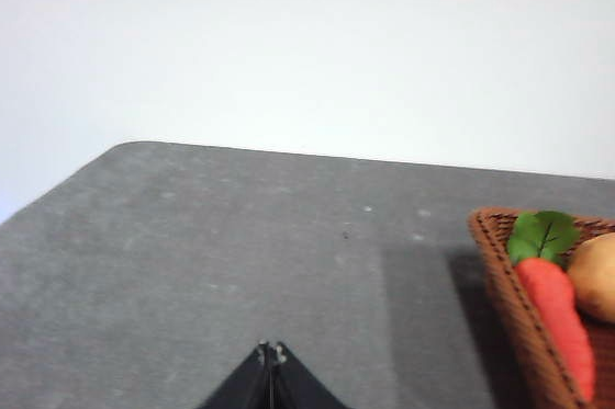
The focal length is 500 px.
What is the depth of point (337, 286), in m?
0.425
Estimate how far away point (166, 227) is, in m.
0.505
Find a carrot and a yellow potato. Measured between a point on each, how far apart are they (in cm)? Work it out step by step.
Carrot: at (547, 284), depth ≈ 35.7 cm
Yellow potato: at (591, 268), depth ≈ 36.2 cm
Gap across the image ≈ 3.7 cm
Depth gap = 36.2 − 35.7 = 0.5 cm
Distance = √(gap across the image² + depth gap²) = √(3.7² + 0.5²) = 3.7 cm
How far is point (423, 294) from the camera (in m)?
0.423
